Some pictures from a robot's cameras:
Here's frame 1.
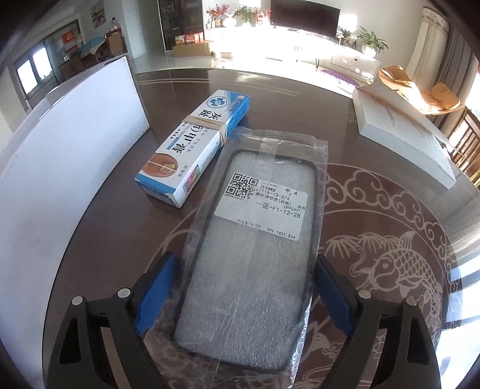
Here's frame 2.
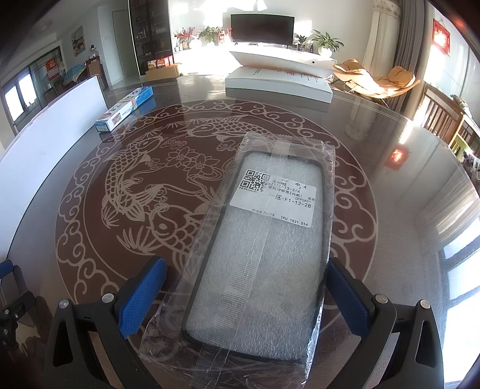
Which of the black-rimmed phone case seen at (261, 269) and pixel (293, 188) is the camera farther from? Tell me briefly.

Probably pixel (293, 188).

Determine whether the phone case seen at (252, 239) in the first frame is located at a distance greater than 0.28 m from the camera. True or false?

false

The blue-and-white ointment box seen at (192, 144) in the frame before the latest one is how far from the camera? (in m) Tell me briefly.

0.142 m.

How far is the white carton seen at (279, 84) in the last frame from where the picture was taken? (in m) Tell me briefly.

About 0.274 m from the camera.

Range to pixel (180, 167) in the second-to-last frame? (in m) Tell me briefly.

It's roughly 0.132 m from the lens.

